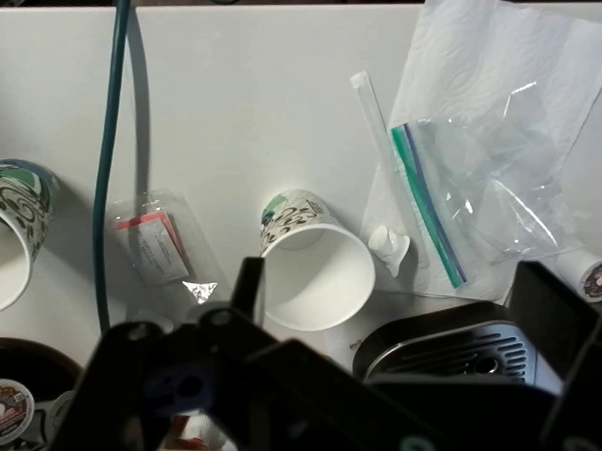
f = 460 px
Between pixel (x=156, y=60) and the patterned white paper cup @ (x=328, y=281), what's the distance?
From pixel (x=156, y=60) to the patterned white paper cup @ (x=328, y=281) it is 22.3 centimetres.

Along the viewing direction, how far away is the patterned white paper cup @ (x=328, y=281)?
The estimated depth of the patterned white paper cup @ (x=328, y=281) from the camera is 38.6 centimetres.

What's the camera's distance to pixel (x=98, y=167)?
Relative to the camera, pixel (x=98, y=167) sits at a depth of 35.3 centimetres.

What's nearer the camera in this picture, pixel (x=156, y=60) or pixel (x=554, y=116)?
Between pixel (x=554, y=116) and pixel (x=156, y=60), the nearer to the camera turns out to be pixel (x=156, y=60).

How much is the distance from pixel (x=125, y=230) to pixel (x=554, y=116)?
The direct distance between pixel (x=125, y=230) and pixel (x=554, y=116) works out to 40.2 centimetres.

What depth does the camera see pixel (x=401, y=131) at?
Looking through the camera, pixel (x=401, y=131) is about 39.5 centimetres away.

